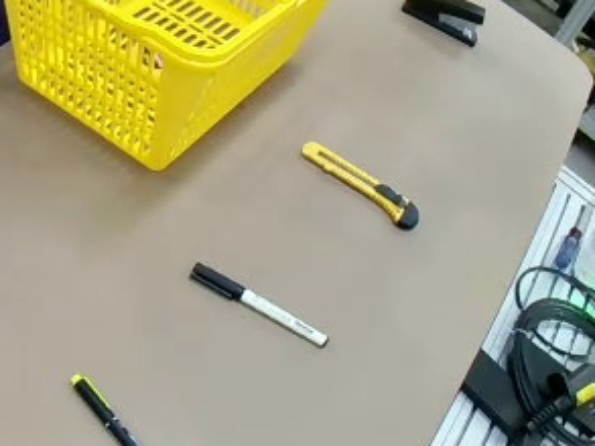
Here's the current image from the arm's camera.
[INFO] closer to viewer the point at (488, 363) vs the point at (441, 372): point at (441, 372)
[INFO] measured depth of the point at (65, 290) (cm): 60.1
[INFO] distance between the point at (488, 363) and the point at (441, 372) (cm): 22.7
